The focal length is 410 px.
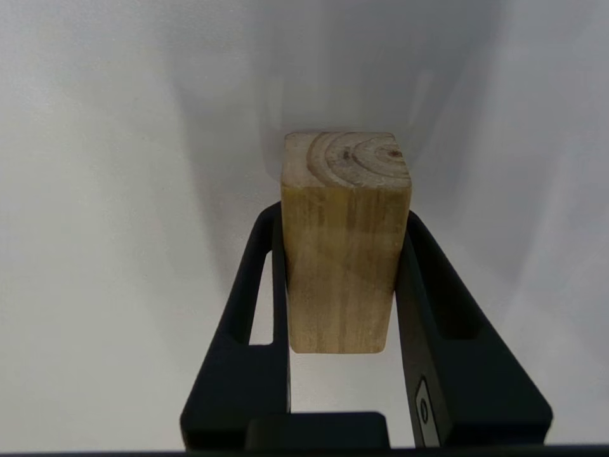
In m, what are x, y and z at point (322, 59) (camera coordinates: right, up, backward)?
(0.005, 0.043, -0.105)

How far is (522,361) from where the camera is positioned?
18.5cm

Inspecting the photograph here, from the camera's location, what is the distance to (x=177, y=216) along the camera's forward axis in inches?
5.31

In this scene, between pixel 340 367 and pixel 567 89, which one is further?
pixel 340 367

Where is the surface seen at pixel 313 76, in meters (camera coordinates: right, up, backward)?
(0.002, 0.040, -0.108)

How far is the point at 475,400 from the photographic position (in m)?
0.06

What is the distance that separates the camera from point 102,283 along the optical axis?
15.3 centimetres

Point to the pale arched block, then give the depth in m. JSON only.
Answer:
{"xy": [346, 254], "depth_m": 0.098}

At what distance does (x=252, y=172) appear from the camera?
4.92 inches

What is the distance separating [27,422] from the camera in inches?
8.44

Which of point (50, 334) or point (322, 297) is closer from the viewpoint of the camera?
point (322, 297)

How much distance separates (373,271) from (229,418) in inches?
2.01

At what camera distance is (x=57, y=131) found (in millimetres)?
117

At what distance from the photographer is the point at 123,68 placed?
0.11m

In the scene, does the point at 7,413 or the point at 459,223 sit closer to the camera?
the point at 459,223

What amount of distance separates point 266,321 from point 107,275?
0.204 feet
